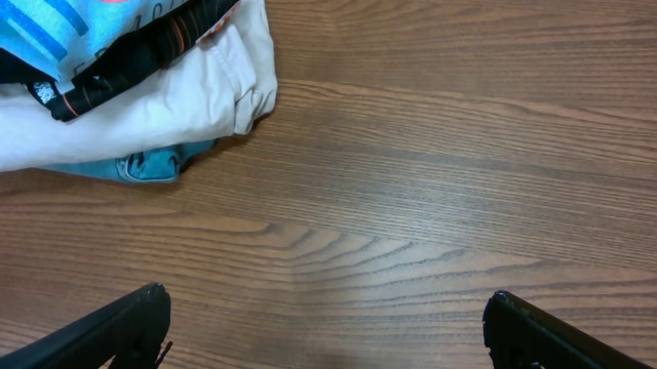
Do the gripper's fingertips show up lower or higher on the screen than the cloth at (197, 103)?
lower

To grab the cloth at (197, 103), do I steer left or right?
left

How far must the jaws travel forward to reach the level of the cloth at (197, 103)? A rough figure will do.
216 millimetres

